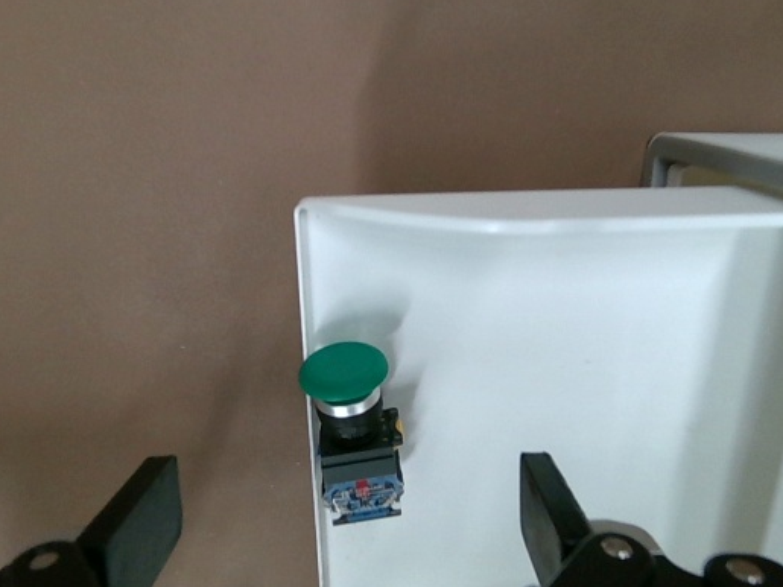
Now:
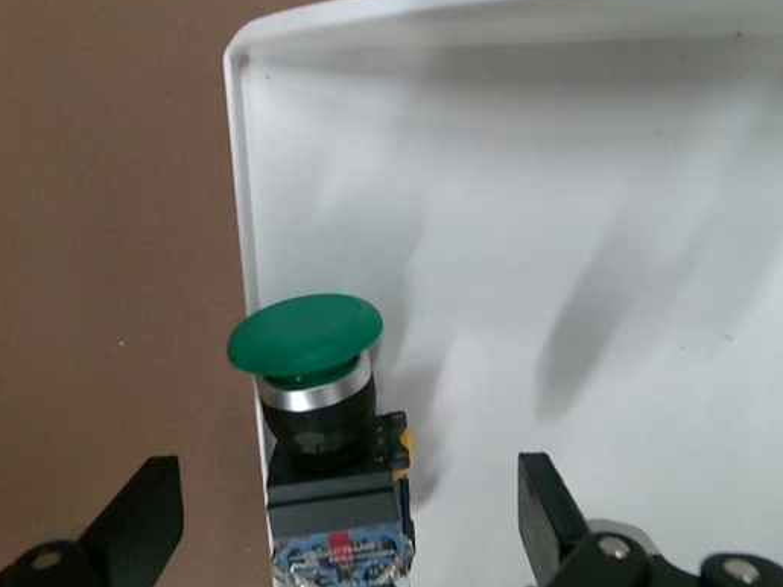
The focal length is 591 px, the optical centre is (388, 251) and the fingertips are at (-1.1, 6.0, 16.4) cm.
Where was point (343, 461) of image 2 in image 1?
[365, 441]
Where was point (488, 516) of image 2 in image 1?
[446, 465]
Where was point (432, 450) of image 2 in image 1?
[413, 428]
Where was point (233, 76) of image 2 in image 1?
[299, 220]
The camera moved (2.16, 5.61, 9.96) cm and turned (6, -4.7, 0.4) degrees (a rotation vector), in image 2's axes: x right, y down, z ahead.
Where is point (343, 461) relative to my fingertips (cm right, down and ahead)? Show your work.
Match in image 1: (365, 441)
Lens distortion: small
Corrected for the turn = (365, 441) rotated by (-6, 4.7, -0.4) degrees = (415, 512)
Shift in x = 415 - 343 = 72 px
Pixels from centre = 415 - 388 = 27 px
Depth = (focal length * move right - pixels from centre * move ahead) / shift = (591 * 2.16 - 27 * 9.96) / 72 = (1276.56 - 268.92) / 72 = 1007.64 / 72 = 14.0 cm
Right of the camera = (x - centre x) * depth / focal length = (343 - 388) * 14.0 / 591 = -1.1 cm
Down from the camera = (y - centre y) * depth / focal length = (461 - 251) * 14.0 / 591 = 5.0 cm
Offset = (right, down, depth) - fingertips = (-1.1, 5.0, 14.0) - (-1.1, 6.0, 16.4) = (0.0, -1.0, -2.4) cm
Between the fingers? maybe
